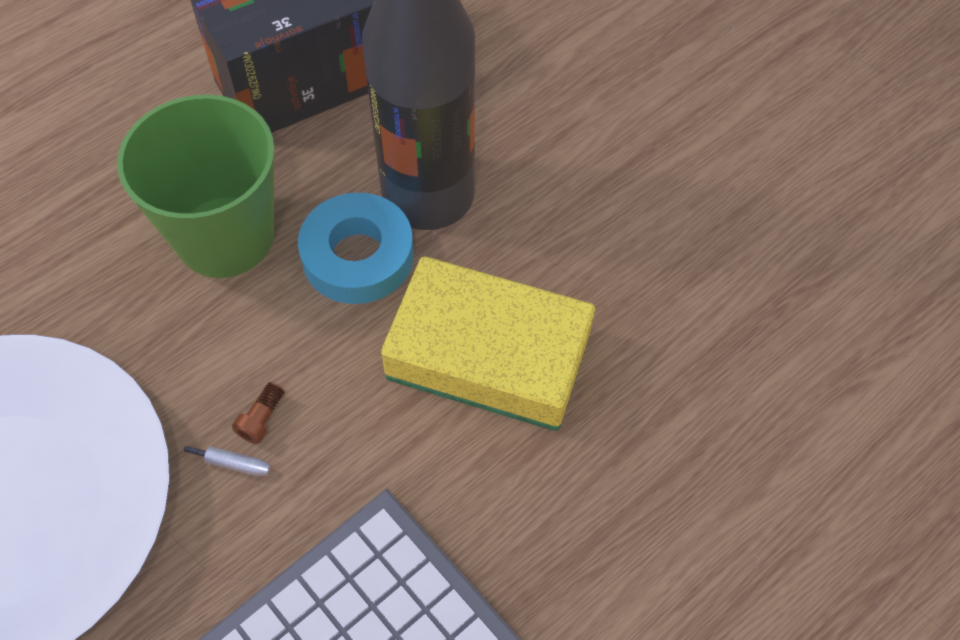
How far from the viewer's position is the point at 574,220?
2.239 feet

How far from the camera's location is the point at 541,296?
615 millimetres

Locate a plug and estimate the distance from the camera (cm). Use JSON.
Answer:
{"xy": [232, 460], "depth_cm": 59.1}

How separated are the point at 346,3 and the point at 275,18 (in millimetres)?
45

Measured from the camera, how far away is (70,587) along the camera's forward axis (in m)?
0.557

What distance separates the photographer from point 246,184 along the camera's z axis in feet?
2.202

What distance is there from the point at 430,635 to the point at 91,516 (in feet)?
0.643

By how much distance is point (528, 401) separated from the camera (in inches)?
23.15

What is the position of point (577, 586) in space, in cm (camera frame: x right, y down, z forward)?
(5.1, 14.0, 56.8)

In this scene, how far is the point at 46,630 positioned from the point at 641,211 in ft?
1.367

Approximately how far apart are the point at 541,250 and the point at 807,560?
23.9 centimetres

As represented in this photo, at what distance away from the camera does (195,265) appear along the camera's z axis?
64.7cm

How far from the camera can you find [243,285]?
2.157ft

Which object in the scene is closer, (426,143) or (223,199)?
(426,143)

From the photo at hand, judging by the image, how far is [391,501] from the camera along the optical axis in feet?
1.888

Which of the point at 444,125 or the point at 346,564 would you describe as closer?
the point at 346,564

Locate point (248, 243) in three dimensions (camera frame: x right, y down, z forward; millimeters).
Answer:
(-136, -45, 633)

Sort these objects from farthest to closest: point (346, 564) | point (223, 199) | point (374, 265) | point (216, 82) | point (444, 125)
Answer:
point (216, 82)
point (223, 199)
point (374, 265)
point (444, 125)
point (346, 564)
